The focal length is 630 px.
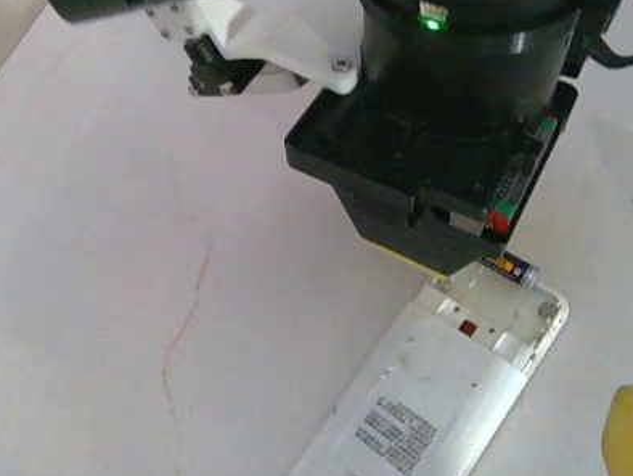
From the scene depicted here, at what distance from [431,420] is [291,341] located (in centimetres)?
7.8

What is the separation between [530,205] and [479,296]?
0.052 m

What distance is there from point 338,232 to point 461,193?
149mm

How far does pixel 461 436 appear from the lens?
240mm

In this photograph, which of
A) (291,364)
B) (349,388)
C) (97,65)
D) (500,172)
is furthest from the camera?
(97,65)

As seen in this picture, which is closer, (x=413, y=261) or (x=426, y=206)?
(x=426, y=206)

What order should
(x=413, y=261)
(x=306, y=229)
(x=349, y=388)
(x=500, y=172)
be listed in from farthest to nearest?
1. (x=306, y=229)
2. (x=349, y=388)
3. (x=413, y=261)
4. (x=500, y=172)

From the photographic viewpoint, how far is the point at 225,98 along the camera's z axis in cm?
38.0

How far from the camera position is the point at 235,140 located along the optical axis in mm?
363

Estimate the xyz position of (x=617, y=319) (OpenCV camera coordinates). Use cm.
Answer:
(11.6, 3.1, 25.3)

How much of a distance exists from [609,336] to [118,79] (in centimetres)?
33.9

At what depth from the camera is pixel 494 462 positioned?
248mm

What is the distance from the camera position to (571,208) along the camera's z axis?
0.277 metres

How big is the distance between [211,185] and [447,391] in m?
0.176

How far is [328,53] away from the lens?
183mm

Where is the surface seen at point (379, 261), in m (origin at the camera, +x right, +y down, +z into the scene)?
(0.029, 0.010, 0.299)

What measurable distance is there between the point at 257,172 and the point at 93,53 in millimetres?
195

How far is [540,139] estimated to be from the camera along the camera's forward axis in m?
0.183

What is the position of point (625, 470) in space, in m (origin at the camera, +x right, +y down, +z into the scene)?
(0.044, 0.033, 0.095)

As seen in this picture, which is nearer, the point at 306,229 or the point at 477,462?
the point at 477,462

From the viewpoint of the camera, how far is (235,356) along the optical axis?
305 millimetres

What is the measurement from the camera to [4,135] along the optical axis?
446 mm

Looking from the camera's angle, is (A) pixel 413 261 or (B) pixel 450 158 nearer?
(B) pixel 450 158
